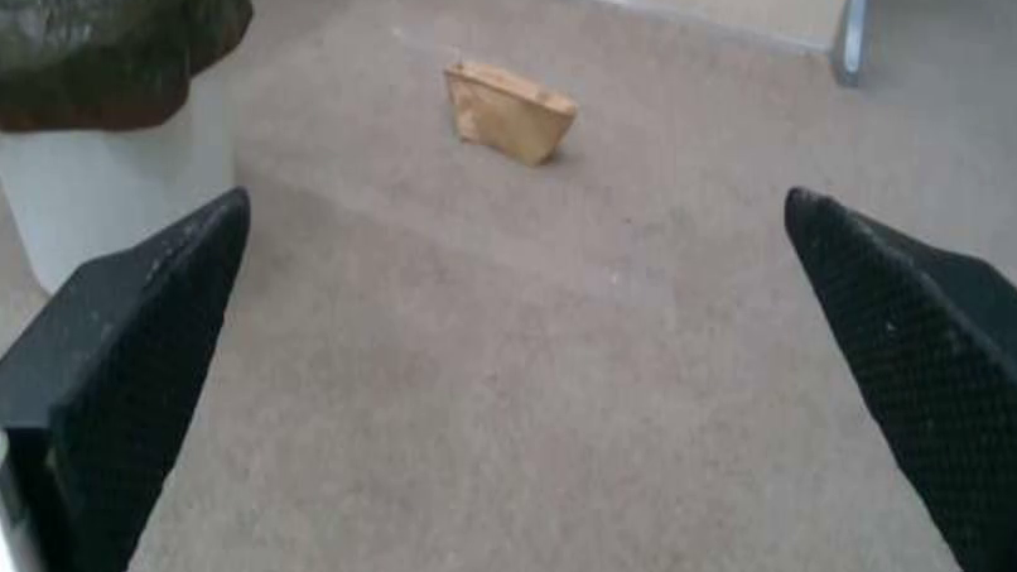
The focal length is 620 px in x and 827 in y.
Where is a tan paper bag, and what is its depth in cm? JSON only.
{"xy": [507, 113], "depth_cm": 87.0}
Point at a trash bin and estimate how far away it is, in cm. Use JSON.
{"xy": [70, 43], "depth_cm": 46.6}
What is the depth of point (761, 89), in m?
1.14
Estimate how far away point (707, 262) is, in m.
0.75
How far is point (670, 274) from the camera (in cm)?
72.4
